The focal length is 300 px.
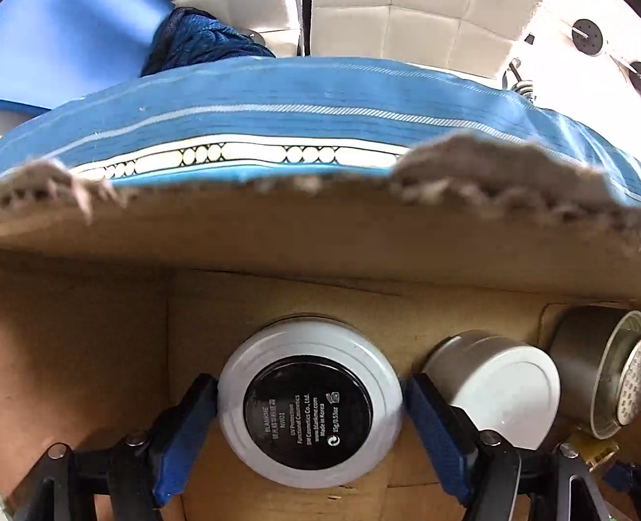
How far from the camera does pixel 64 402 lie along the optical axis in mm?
59

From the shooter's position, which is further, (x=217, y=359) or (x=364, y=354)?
(x=217, y=359)

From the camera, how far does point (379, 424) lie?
0.098 metres

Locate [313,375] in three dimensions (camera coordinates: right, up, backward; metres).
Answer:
(-0.002, -0.040, -0.099)

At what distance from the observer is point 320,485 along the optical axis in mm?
95

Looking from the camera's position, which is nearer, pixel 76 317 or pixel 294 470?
pixel 76 317

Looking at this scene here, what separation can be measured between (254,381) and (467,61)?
0.616 m

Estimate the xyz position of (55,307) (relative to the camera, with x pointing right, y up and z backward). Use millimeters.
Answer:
(-77, -11, -61)

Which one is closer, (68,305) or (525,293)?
(68,305)

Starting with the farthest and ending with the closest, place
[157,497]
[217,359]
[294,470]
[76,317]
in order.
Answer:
1. [217,359]
2. [294,470]
3. [76,317]
4. [157,497]

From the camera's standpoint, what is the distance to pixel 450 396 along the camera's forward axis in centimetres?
9.8

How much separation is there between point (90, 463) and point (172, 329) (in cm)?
7.7

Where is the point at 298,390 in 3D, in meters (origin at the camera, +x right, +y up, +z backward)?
(-0.008, -0.045, -0.098)

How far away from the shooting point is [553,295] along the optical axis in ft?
0.403

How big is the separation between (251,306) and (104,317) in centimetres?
6.1

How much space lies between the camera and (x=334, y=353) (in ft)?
0.327

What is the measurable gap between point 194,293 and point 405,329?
9.4cm

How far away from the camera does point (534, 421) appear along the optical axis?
0.096 meters

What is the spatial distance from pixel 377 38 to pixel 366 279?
1.625 feet

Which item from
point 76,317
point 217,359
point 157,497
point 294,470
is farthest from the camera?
point 217,359

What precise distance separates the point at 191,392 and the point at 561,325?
0.179 meters

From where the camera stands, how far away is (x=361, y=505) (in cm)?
12.2

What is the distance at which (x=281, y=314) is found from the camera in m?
0.124
